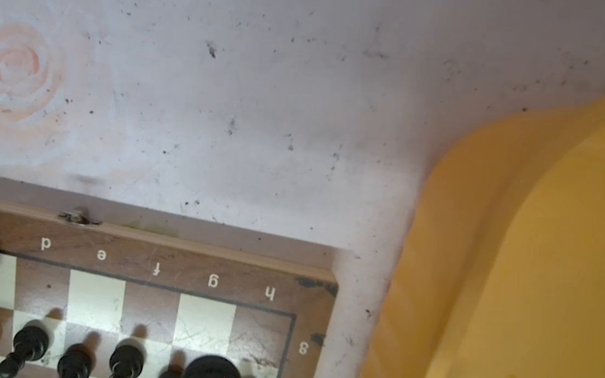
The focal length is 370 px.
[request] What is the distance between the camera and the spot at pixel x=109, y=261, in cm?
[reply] 14.6
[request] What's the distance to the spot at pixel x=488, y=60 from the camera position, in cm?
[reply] 17.3
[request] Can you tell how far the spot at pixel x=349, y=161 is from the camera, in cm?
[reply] 17.2
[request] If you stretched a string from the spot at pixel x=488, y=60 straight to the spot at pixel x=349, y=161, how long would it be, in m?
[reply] 0.064
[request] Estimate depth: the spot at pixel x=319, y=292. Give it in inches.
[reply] 6.5
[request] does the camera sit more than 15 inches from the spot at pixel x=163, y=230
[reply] No.
